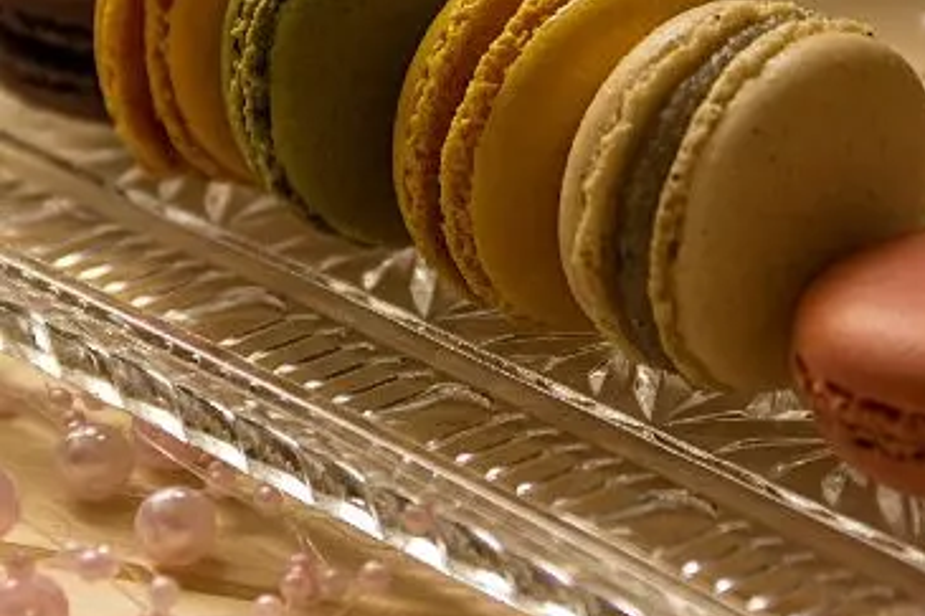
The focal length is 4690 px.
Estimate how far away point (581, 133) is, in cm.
52.0
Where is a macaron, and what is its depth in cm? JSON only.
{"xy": [356, 21], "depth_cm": 55.1}
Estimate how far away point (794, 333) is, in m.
0.509
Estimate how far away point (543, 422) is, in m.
0.529
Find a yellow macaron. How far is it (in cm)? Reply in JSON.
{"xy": [518, 112], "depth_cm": 52.8}
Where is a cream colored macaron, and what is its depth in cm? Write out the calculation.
Pixel: (738, 183)
Endpoints: (606, 335), (870, 36)
Size in the image = √((870 - 606)² + (335 - 36)²) = 399 px
True size ≈ 4.3 cm
Distance = focal length × true size / size in the image = 4690 × 4.3 / 399 = 50.5 cm
